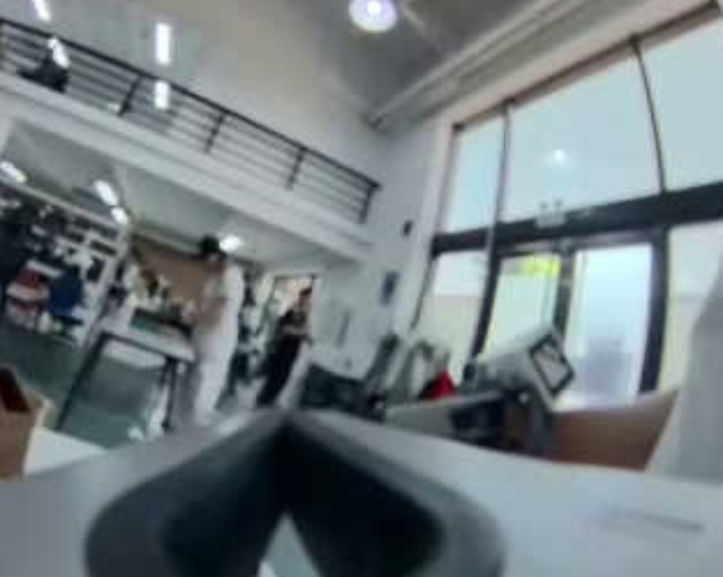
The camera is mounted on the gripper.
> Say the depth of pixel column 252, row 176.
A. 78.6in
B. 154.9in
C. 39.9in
B
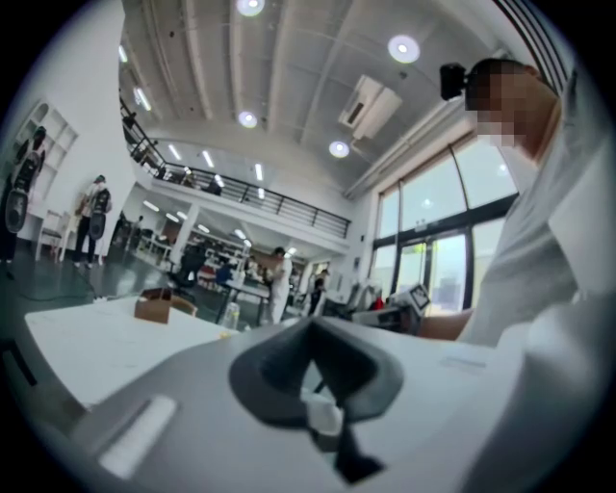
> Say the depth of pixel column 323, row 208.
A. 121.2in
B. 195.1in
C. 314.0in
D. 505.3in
B
